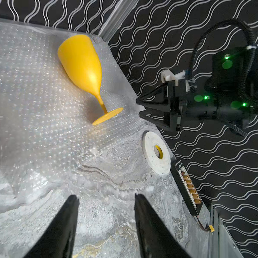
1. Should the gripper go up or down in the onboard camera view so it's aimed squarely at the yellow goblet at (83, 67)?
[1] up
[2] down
1
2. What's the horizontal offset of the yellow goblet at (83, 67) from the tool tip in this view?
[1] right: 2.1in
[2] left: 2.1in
2
